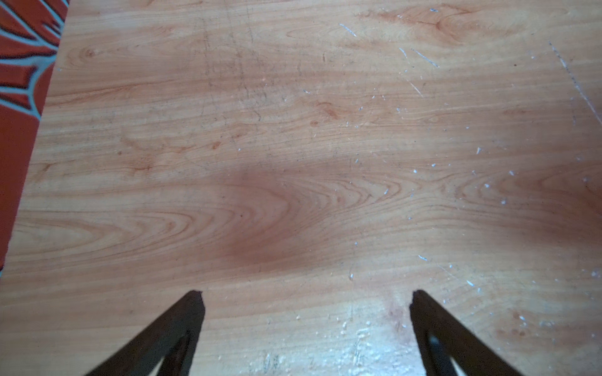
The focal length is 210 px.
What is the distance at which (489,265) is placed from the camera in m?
0.172

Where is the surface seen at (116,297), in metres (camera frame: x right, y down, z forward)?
(-0.152, 0.088, 0.170)

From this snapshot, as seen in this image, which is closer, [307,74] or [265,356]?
[265,356]

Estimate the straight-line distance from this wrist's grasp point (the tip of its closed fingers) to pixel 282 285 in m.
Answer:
0.082

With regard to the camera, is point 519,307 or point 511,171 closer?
point 519,307

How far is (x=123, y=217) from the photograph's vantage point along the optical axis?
0.186 metres

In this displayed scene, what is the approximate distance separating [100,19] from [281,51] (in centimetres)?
21.6

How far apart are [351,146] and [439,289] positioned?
0.133 metres

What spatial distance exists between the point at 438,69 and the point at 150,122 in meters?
0.299

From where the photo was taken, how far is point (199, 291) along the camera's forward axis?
0.558 ft

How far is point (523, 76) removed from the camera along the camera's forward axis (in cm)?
21.7

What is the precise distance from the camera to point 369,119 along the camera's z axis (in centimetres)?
20.7

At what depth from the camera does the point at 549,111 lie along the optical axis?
0.678 feet

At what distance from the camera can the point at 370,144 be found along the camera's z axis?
0.200 meters

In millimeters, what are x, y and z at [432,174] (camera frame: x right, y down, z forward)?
(117, -6, 192)

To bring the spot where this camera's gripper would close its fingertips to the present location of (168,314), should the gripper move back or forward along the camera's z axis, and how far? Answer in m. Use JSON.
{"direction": "back", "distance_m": 0.017}

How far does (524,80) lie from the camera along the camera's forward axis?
0.216 meters

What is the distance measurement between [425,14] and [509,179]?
189 mm

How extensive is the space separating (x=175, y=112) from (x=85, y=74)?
0.114 metres

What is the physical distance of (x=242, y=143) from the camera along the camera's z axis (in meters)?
0.202

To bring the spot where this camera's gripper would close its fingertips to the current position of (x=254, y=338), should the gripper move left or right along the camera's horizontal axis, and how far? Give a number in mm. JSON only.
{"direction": "left", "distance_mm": 38}

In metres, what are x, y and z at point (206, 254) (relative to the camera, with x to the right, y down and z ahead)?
(-0.083, 0.057, 0.177)

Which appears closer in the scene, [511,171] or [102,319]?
[102,319]

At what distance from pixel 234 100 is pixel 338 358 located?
23.1 cm

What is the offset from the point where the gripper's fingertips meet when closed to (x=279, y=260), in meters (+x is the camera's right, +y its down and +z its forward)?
(-0.021, 0.011, 0.080)
